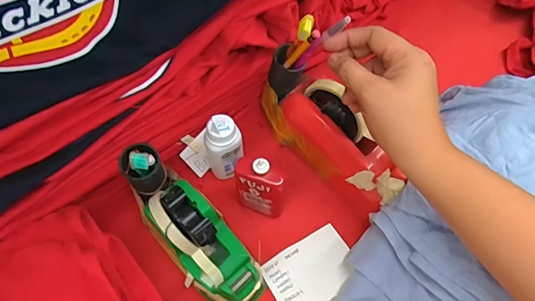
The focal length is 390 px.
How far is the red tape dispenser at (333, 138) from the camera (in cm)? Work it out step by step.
Edges: (267, 75), (401, 189)
Real size ≈ 21.7 cm
Size in pixels = √((401 − 267)² + (189 − 75)²) = 176 px
Depth = focal length × real size / size in pixels = 390 × 21.7 / 176 = 48.1 cm
